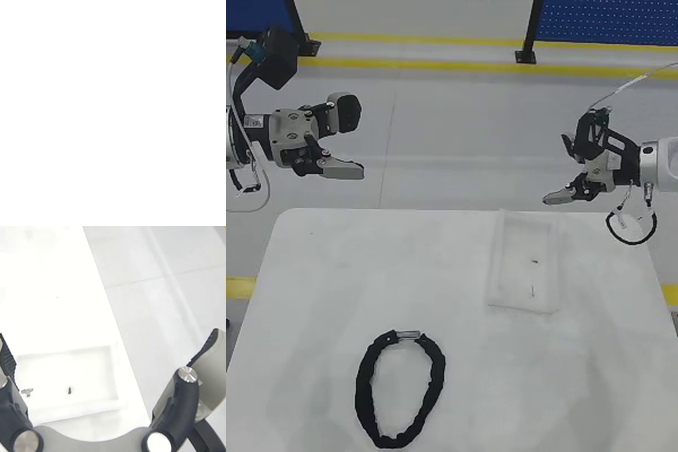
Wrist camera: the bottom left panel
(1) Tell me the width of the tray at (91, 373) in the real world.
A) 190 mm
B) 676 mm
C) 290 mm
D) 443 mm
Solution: A)
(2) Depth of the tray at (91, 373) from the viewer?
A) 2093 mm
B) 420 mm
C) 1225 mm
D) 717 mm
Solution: B)
